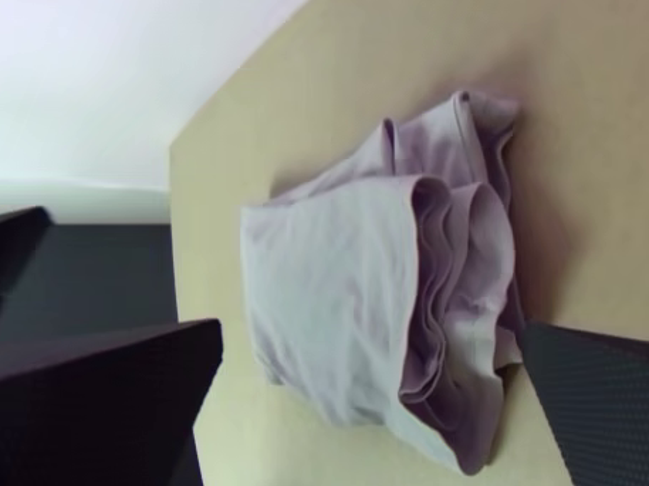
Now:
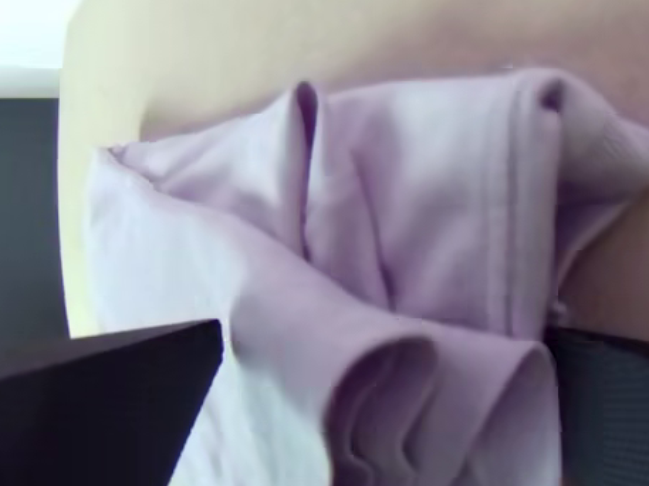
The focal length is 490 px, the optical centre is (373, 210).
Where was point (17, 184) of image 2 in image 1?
[110, 298]
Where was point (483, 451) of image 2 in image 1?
[471, 218]
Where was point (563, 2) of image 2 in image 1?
[478, 65]
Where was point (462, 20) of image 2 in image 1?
[445, 83]
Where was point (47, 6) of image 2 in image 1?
[157, 128]
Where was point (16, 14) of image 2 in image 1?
[129, 136]
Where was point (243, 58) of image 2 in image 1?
[345, 127]
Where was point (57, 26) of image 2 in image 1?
[161, 146]
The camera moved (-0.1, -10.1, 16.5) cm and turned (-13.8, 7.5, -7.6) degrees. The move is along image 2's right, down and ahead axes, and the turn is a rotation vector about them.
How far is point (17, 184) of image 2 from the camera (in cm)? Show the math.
Same point in image 1: (110, 298)
Lens distortion: too large to triangulate
Depth by eye ≈ 128.2 cm
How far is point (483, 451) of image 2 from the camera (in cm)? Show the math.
Same point in image 1: (471, 218)
Lens distortion: too large to triangulate
Depth by eye ≈ 8.9 cm
